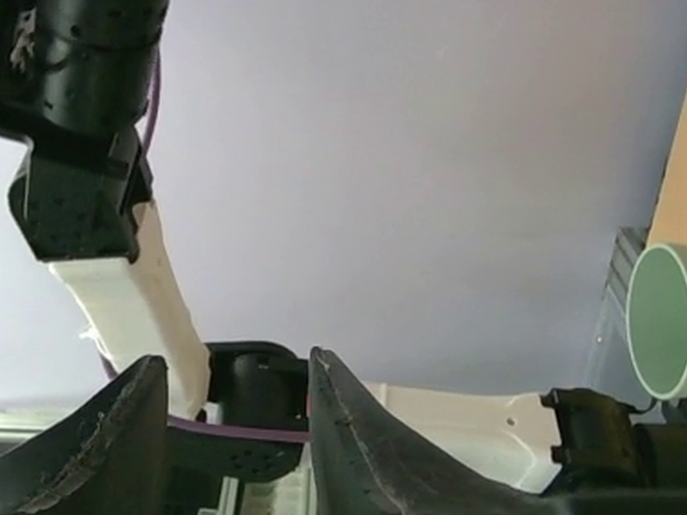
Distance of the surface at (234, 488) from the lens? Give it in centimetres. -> 276.8 cm
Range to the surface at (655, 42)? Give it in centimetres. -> 69.3 cm
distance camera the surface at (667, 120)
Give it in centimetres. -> 73.7 cm
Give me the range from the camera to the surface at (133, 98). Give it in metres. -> 0.332 m
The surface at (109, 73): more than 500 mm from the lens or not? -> no
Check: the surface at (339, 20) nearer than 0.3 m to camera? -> no
